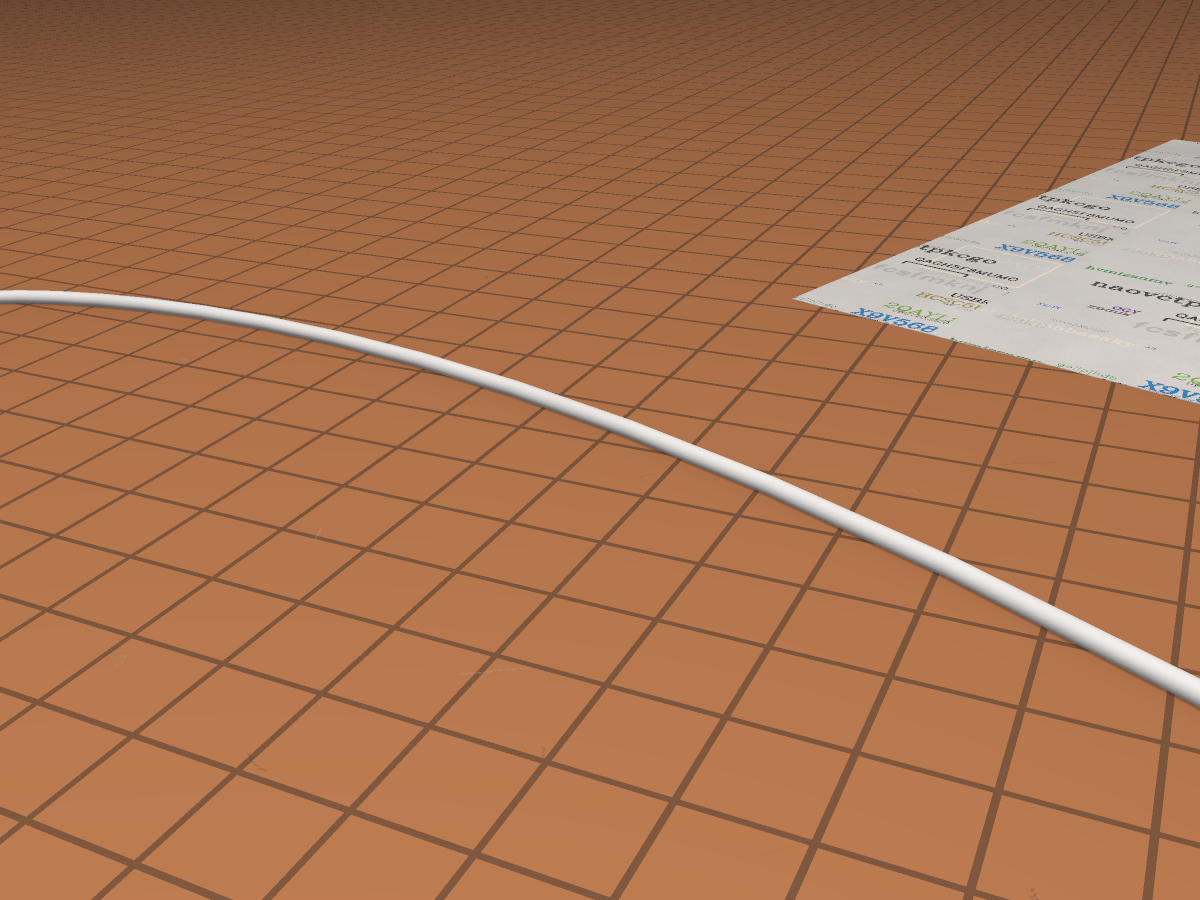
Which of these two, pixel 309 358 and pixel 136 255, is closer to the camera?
pixel 309 358

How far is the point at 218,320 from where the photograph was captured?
38.4 centimetres

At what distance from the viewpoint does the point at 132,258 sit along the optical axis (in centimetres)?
45.1

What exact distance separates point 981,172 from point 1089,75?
0.873ft

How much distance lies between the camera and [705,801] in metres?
0.187

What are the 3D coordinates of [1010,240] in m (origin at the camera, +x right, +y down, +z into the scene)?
(0.146, -0.075, 0.441)

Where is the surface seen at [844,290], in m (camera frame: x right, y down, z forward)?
(0.078, -0.051, 0.397)

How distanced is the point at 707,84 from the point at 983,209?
1.014 feet

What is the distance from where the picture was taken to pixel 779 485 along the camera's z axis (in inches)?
10.61

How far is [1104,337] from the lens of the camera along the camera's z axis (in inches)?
13.93

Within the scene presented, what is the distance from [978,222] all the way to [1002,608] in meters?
0.267

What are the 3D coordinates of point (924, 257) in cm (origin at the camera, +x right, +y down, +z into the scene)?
(11.1, -6.6, 42.6)

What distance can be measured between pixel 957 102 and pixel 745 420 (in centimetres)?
43.9

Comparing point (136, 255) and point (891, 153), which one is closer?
point (136, 255)

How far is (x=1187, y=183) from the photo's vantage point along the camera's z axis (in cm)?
50.6

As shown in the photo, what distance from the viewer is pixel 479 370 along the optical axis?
333 mm

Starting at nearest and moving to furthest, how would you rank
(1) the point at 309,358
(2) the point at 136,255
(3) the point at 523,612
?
(3) the point at 523,612 → (1) the point at 309,358 → (2) the point at 136,255

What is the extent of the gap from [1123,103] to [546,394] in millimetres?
483

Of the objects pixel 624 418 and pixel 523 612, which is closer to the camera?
pixel 523 612

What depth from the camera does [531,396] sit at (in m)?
0.320

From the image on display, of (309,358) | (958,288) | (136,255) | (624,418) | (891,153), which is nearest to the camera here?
(624,418)

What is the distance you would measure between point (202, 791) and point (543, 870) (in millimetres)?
56

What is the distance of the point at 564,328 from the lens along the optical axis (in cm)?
37.3
